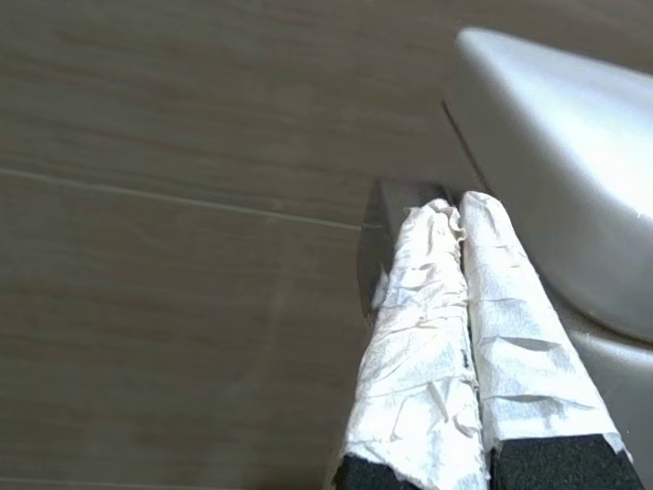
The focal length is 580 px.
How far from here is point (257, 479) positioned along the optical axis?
568mm

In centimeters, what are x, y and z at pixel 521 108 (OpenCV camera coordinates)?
(5.8, -4.1, 16.6)

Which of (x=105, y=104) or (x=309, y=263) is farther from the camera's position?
(x=309, y=263)

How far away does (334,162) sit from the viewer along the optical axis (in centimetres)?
38.6

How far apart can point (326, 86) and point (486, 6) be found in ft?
0.346

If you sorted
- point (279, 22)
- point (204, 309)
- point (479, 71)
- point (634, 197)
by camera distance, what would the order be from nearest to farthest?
point (634, 197) → point (479, 71) → point (279, 22) → point (204, 309)

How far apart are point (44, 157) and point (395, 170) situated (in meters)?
0.218

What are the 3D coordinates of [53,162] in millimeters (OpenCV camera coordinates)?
(-166, -51, 380)

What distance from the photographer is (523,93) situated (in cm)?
17.4

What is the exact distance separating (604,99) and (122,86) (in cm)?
27.2

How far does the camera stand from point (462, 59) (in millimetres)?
223

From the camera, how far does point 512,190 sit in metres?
0.156

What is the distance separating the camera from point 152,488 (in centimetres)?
56.8

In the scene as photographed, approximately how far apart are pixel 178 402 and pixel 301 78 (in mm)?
298

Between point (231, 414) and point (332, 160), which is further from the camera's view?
point (231, 414)

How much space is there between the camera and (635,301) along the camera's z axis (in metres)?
0.118

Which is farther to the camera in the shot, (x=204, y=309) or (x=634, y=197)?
(x=204, y=309)

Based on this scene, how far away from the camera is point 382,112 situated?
366 mm

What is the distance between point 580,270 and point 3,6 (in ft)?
1.079

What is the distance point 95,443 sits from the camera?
0.530m

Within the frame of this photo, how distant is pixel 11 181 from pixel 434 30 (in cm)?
27.7

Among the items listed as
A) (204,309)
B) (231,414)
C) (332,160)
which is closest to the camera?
(332,160)

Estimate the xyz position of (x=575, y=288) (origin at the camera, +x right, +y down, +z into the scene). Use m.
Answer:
(0.057, 0.010, 0.127)
